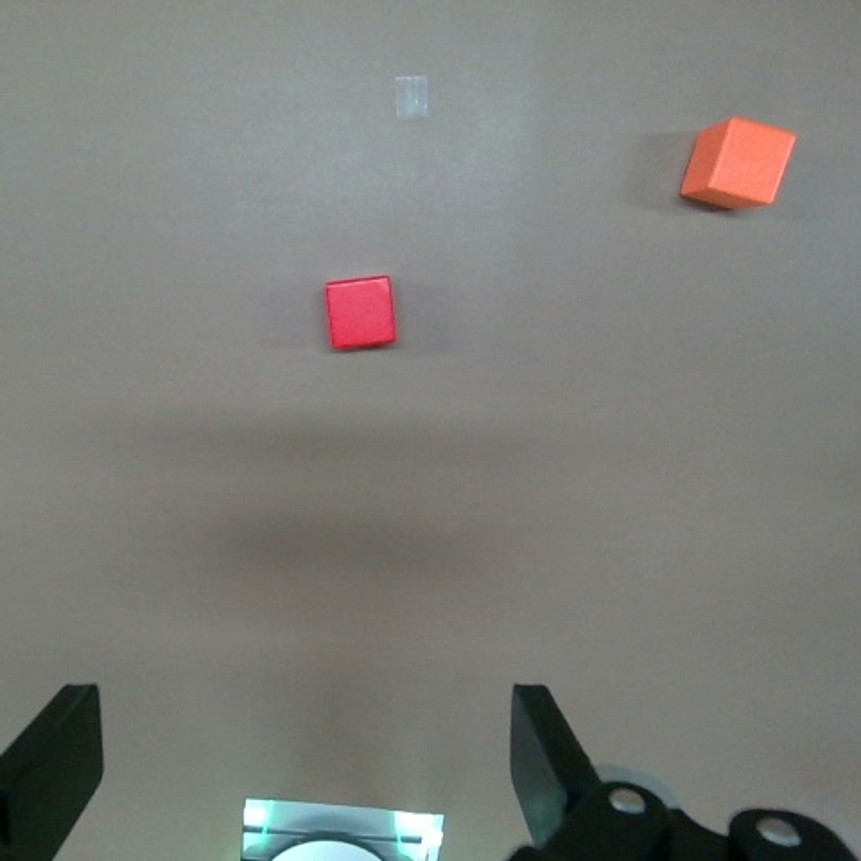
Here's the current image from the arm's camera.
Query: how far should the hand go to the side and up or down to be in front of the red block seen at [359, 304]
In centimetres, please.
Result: right: 1.6cm, up: 13.1cm
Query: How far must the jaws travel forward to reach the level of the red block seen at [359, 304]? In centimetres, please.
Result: about 37.3cm
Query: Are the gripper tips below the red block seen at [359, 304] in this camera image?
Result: yes
